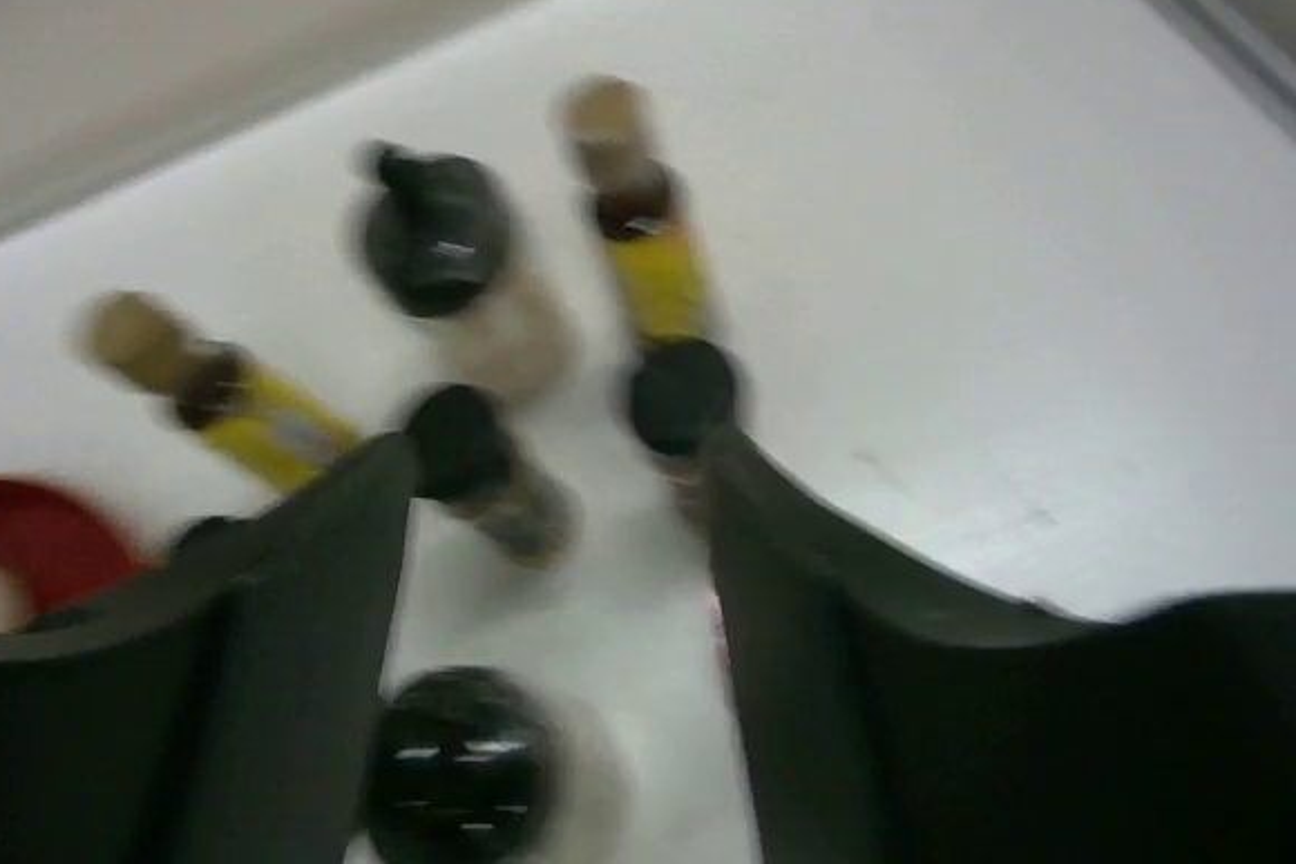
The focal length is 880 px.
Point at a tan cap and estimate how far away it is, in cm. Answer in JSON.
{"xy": [137, 338], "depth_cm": 29.0}
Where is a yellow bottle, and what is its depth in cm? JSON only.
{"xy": [251, 416], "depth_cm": 34.0}
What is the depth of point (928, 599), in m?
0.08
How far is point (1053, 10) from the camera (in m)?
0.43
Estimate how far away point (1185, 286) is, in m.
0.35
